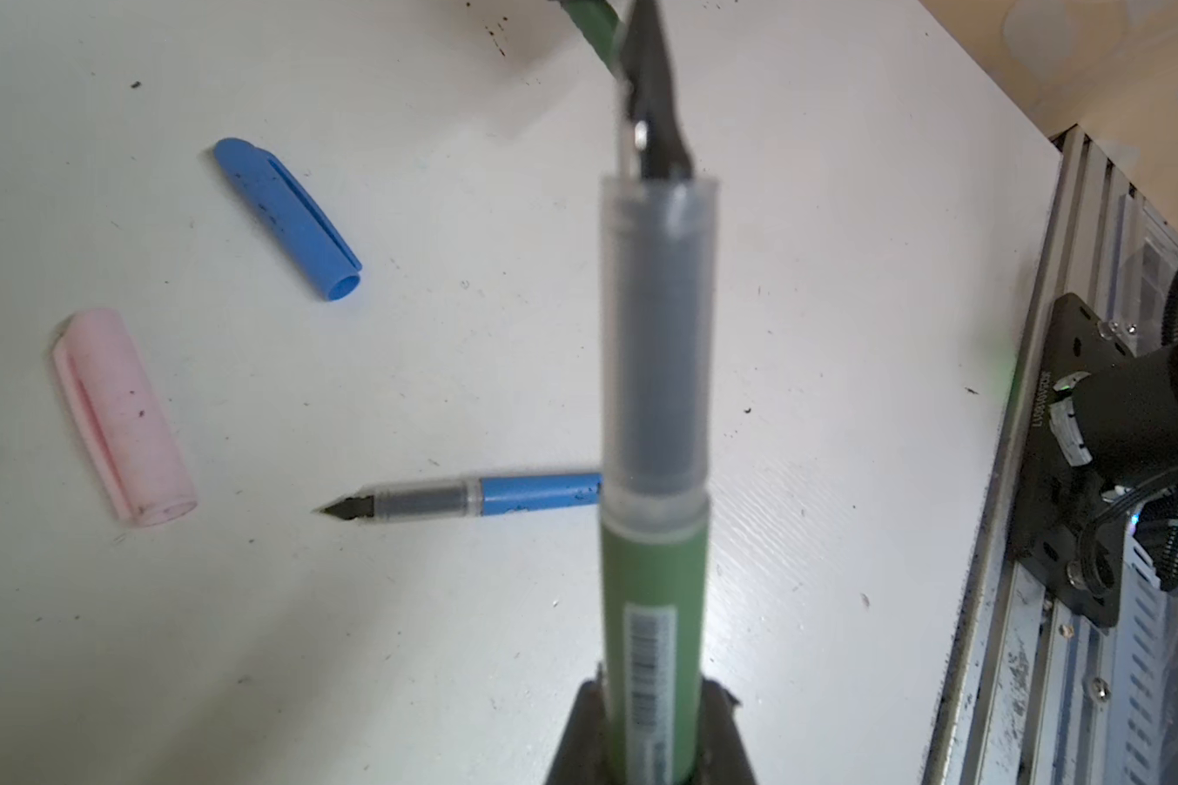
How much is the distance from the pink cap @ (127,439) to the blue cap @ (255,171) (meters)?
0.087 m

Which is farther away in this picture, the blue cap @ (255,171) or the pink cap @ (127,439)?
The blue cap

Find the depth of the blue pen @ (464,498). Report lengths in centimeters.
18.8 cm

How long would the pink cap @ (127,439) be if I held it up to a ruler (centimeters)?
5.9 cm

